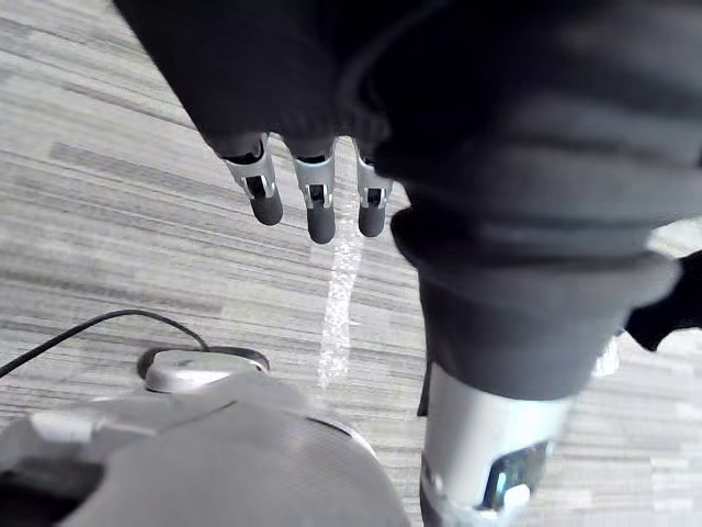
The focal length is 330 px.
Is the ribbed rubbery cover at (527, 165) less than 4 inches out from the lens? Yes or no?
yes
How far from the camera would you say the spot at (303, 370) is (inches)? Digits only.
24.5
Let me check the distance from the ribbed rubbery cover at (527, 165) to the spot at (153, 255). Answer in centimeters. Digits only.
64.5
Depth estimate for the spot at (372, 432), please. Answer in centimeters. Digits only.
64.9
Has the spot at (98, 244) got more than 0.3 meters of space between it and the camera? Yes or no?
yes
